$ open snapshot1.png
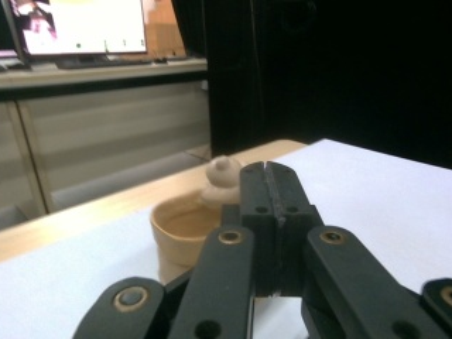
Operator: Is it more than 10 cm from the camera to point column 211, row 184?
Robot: Yes.
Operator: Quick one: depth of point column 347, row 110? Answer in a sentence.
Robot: The distance from the camera to point column 347, row 110 is 108.7 cm.
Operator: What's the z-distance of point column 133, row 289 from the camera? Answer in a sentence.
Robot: The depth of point column 133, row 289 is 6.1 cm.
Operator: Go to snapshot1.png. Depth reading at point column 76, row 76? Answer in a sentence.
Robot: The camera is separated from point column 76, row 76 by 104.8 cm.
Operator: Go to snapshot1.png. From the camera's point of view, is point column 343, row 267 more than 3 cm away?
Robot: Yes.
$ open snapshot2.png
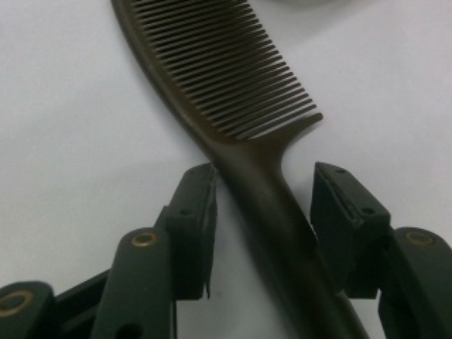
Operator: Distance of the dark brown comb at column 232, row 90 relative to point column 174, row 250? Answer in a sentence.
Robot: Point column 174, row 250 and the dark brown comb at column 232, row 90 sit about 5.3 cm from each other.
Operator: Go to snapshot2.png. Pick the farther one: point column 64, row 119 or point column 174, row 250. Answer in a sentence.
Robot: Between point column 174, row 250 and point column 64, row 119, the one that lies farther from the camera is point column 64, row 119.
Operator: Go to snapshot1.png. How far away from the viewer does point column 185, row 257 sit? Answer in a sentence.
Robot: By my estimate, point column 185, row 257 is 18.0 cm from the camera.
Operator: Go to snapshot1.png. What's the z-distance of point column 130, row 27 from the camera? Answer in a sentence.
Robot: The camera's distance to point column 130, row 27 comes out to 158.8 cm.
